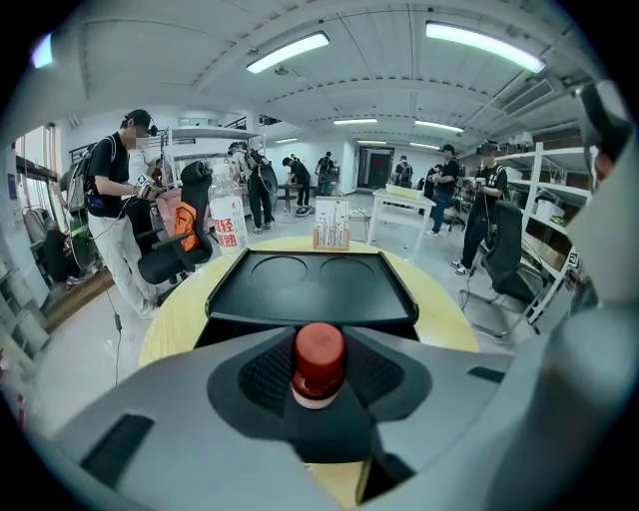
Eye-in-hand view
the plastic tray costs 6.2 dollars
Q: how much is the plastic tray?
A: the plastic tray costs 6.2 dollars.
Q: Work out whether the spot at pixel [404, 195] or the box at [310, 290] is the more distant one.
A: The spot at pixel [404, 195].
Q: How distant is the spot at pixel [408, 311] from the box at [310, 290]?
A: About 12.4 cm.
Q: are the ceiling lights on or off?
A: they're on
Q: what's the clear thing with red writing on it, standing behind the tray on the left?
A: it looks like a clear plastic bottle.
Q: Which of the spot at pixel [221, 220] and the spot at pixel [217, 301] is at the front, depth-wise?
A: The spot at pixel [217, 301].
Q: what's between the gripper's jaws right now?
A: something with a red cap
